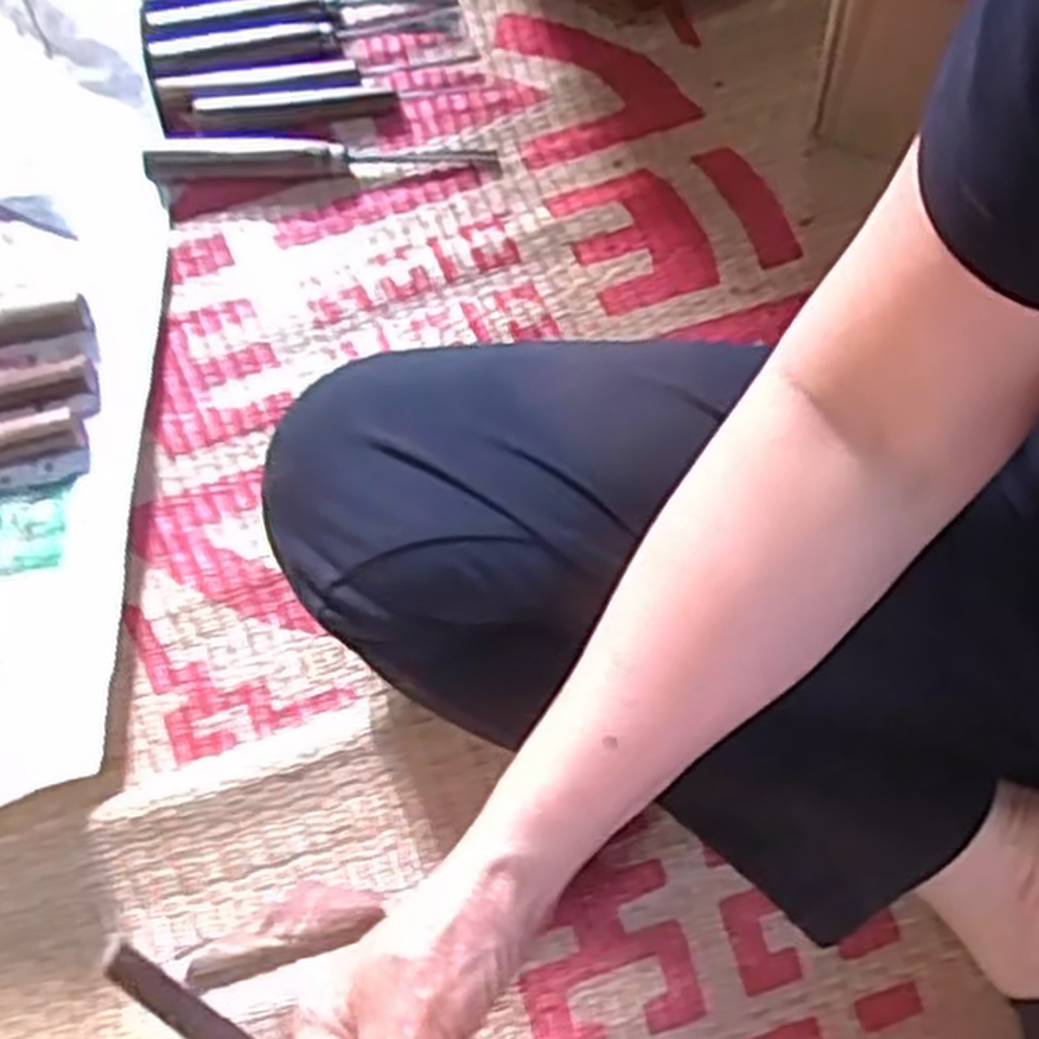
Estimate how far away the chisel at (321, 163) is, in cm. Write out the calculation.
Edge pixels: (142, 161), (495, 154)
Physical span ≈ 19.3 cm
Span in the image = √((495 − 142)² + (161 − 154)²) = 353 px
Focal length ≈ 1110 px
Distance from the camera = focal length × physical span / span in the image = 1110 × 19.3 / 353 = 60.7 cm
